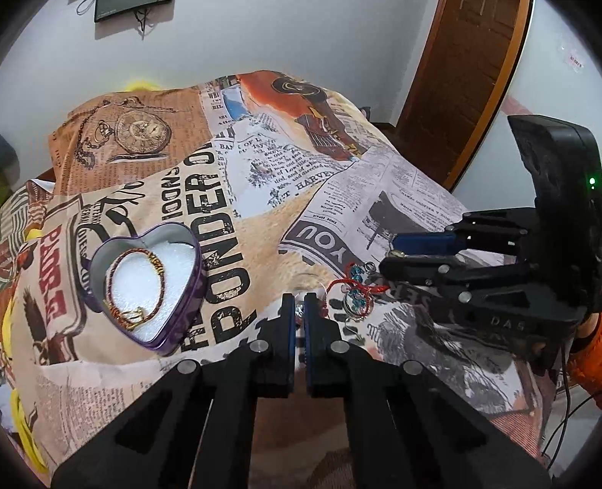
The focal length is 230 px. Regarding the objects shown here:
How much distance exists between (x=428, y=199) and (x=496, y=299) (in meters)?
0.237

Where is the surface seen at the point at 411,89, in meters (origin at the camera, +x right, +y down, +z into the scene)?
(0.990, -1.376, 1.572)

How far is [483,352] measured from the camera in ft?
0.378

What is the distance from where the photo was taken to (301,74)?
1227 millimetres

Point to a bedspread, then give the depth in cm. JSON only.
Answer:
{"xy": [262, 233], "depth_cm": 21.5}

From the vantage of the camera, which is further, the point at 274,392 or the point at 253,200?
the point at 253,200

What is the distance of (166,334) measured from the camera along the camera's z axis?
0.129 metres

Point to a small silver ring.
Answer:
(300,308)

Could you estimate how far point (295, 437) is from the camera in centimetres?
8.9

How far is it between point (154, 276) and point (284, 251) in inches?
4.13

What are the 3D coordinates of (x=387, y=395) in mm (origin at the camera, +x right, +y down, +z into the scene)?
(28, 49, 60)

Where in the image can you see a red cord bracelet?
(354, 293)

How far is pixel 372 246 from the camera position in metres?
0.198

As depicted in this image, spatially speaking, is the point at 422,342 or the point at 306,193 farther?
the point at 306,193

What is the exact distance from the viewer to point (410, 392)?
55mm

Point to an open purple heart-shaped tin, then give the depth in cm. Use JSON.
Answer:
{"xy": [146, 290], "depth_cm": 14.6}

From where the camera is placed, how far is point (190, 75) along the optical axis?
0.905 meters

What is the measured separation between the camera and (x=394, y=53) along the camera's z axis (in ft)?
4.324

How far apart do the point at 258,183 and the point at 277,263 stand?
11.6cm

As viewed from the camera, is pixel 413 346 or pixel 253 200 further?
pixel 253 200

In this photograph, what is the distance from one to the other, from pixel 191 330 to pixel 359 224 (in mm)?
170
